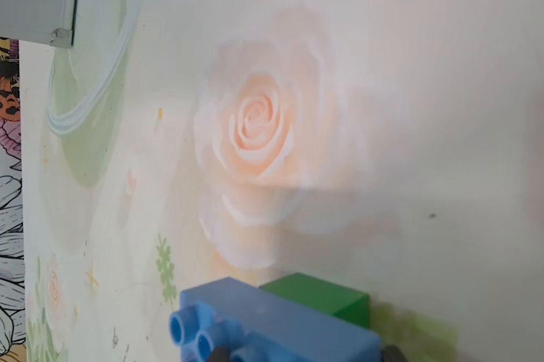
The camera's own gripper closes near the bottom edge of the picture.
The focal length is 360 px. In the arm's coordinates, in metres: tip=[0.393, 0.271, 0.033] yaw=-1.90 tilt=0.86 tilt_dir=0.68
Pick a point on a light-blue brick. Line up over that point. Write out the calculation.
Light-blue brick: pixel (301, 330)
Going straight down, the gripper lands at: (307, 359)
Offset right in the picture ≈ -0.004 m
Offset up in the picture ≈ 0.006 m
Picture right, in the arm's axes = (cos(yaw), sin(yaw)) = (cos(-1.90), sin(-1.90)) = (-0.323, -0.946)
Picture up, in the arm's axes = (-sin(yaw), cos(yaw)) = (0.946, -0.323)
Move = offset right · picture right + offset up · picture up = -0.004 · (-0.323, -0.946) + 0.006 · (0.946, -0.323) = (0.007, 0.002) m
New position = tip + move = (0.393, 0.271) + (0.007, 0.002) = (0.400, 0.273) m
Length of the move = √(0.007² + 0.002²) = 0.007 m
Already lined up (within 0.02 m)? 0.007 < 0.02, so yes
